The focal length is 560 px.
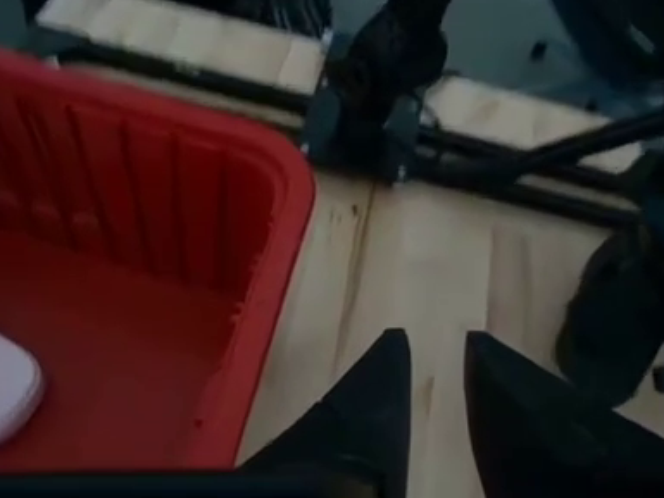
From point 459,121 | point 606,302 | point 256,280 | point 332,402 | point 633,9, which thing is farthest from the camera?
point 633,9

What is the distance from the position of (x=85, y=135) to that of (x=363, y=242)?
28.9 centimetres

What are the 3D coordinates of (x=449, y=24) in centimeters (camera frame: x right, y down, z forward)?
(49.6, -94.2, 232.8)

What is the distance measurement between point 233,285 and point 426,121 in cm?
32.3

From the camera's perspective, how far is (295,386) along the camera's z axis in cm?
48.6

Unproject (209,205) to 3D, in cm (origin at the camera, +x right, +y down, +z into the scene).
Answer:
(-8.4, -3.0, 40.1)

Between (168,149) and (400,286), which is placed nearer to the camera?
(168,149)

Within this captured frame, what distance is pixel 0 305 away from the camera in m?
0.480

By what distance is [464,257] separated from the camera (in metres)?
0.583

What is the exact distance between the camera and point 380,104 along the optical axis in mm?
547

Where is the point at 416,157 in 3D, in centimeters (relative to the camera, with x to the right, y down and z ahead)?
(9.5, -10.2, 62.0)

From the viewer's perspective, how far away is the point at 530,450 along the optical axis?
0.222 ft

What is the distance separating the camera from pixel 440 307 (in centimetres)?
54.7

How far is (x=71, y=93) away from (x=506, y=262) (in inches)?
16.87

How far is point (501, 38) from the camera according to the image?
7.599ft

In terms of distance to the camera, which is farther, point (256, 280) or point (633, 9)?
point (633, 9)

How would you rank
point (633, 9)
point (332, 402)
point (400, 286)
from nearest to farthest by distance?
point (332, 402) → point (400, 286) → point (633, 9)

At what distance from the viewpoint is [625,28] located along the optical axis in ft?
5.028

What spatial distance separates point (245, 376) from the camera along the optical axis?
11.11 inches

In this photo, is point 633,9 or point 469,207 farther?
point 633,9

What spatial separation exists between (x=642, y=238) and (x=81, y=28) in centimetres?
66.1

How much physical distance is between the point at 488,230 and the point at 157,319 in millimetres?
352

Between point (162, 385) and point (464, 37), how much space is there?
2.198 metres
